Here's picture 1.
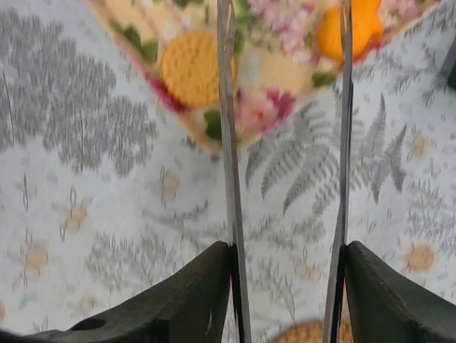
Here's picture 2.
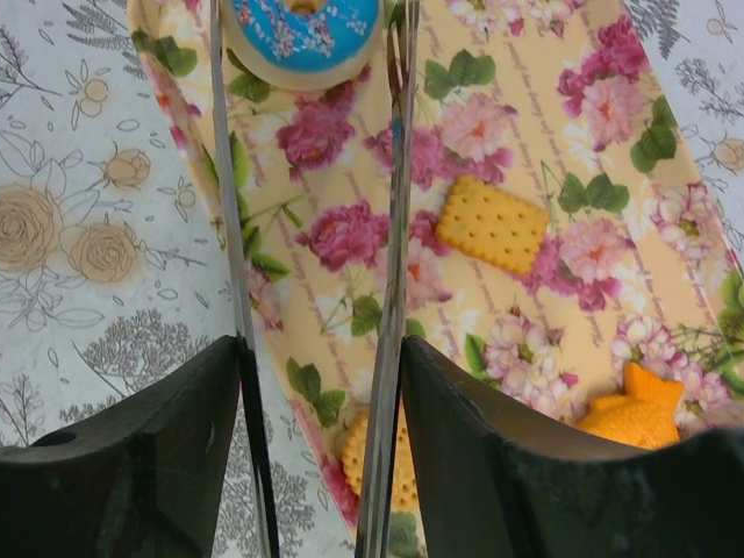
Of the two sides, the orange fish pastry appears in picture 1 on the right.
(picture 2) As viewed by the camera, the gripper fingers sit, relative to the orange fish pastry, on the left.
